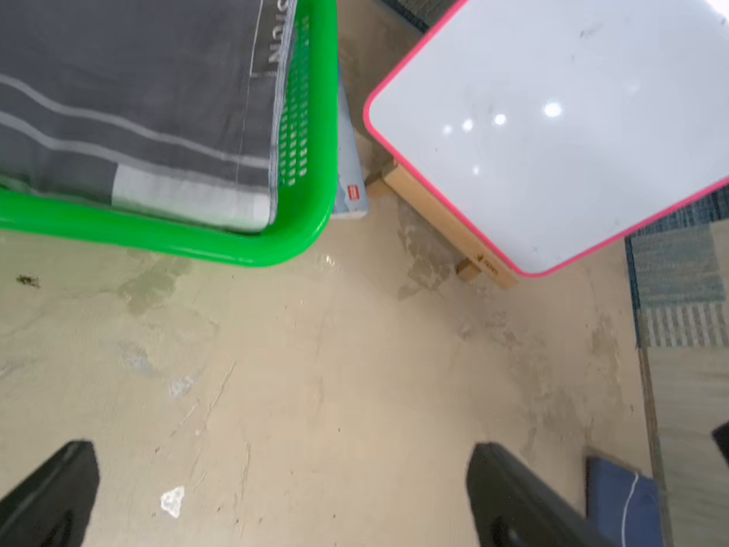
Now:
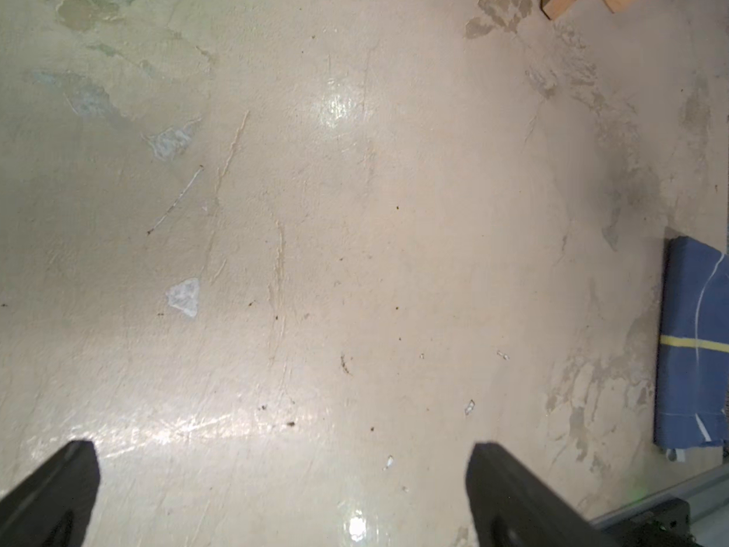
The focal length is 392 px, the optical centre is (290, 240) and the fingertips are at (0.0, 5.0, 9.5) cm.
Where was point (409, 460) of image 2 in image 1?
out of view
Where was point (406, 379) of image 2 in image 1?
out of view
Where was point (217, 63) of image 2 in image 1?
[219, 329]
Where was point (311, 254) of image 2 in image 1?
[268, 468]
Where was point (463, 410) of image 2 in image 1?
out of view
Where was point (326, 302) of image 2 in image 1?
[277, 509]
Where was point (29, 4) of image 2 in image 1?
[111, 301]
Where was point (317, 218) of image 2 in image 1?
[276, 439]
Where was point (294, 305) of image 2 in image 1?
[252, 511]
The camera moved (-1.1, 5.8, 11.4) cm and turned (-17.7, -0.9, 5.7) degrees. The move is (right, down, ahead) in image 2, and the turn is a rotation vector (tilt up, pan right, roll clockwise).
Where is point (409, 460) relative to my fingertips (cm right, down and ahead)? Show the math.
Same point in image 1: out of view, so can't triangulate
Depth ≈ 25.3 cm
Right of the camera ≈ 7.7 cm
Down from the camera ≈ 13.4 cm
From the fingertips = (right, down, depth) − fingertips = (7.7, 13.4, 25.3) − (0.0, 5.0, 9.5) = (7.7, 8.4, 15.8) cm
Between the fingers? no
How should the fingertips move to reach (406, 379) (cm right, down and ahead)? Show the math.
Same point in image 1: out of view, so can't triangulate
Depth ≈ 25.3 cm
Right of the camera ≈ 7.5 cm
Down from the camera ≈ 8.4 cm
From the fingertips = (right, down, depth) − fingertips = (7.5, 8.4, 25.3) − (0.0, 5.0, 9.5) = (7.5, 3.4, 15.8) cm
Between the fingers? no
